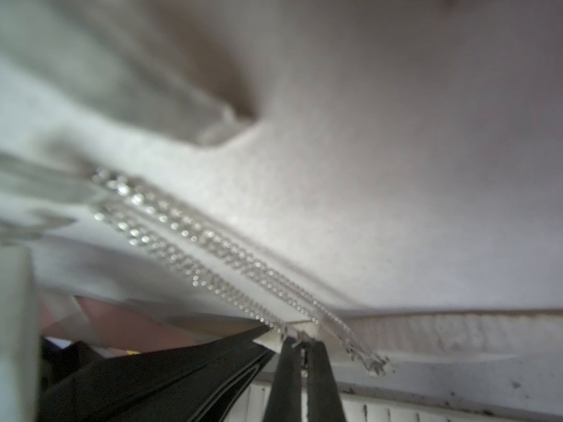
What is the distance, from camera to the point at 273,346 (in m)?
0.13

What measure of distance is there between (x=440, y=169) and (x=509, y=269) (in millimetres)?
37

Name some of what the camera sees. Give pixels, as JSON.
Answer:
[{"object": "silvery jewelry chain", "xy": [203, 237]}]

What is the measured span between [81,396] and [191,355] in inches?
1.66

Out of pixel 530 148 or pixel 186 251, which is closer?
pixel 530 148

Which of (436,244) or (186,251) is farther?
(186,251)

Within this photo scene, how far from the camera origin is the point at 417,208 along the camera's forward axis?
4.7 cm

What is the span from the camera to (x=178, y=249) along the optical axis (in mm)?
83

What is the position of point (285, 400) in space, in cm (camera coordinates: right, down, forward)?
(0.1, 4.9, 6.4)

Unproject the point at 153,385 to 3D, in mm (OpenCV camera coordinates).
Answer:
(-56, 72, 107)

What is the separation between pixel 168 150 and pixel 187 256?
47 mm

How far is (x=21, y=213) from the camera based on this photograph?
69 mm

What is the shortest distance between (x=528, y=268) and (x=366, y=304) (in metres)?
0.06

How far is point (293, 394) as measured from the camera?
0.07 metres

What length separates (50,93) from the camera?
0.04m

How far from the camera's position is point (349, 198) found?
0.157 ft

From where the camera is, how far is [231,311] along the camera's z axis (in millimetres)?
135
